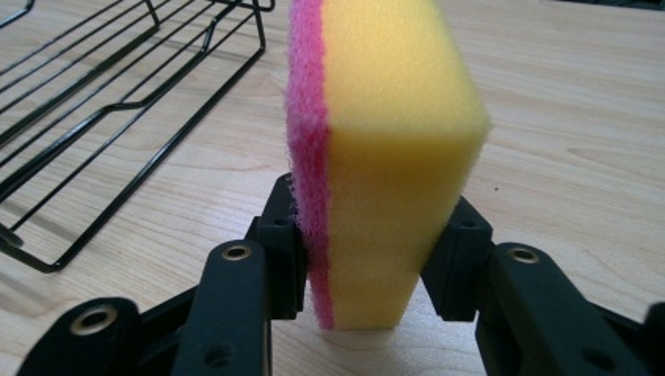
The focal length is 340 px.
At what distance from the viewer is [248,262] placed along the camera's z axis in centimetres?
6.8

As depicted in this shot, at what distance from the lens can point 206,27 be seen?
287mm

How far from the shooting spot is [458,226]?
0.073 metres

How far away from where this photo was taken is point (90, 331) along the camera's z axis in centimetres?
5.3

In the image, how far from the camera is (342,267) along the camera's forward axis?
7.4cm

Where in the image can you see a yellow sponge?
(392, 141)

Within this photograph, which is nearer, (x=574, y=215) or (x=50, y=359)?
(x=50, y=359)

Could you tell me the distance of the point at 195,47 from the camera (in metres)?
0.270

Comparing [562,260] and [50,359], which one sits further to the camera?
[562,260]

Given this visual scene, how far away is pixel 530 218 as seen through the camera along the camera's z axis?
0.162 m

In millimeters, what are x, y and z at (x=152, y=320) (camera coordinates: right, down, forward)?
(-33, 25, 63)

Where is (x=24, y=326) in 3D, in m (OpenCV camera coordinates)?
(-0.131, 0.059, 0.145)

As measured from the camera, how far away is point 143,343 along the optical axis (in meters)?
0.061

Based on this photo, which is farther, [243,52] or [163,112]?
[243,52]

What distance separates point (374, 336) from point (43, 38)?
36.2 cm

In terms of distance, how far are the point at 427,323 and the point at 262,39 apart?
22.0cm

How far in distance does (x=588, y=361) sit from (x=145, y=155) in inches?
8.54

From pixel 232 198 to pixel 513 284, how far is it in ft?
0.478
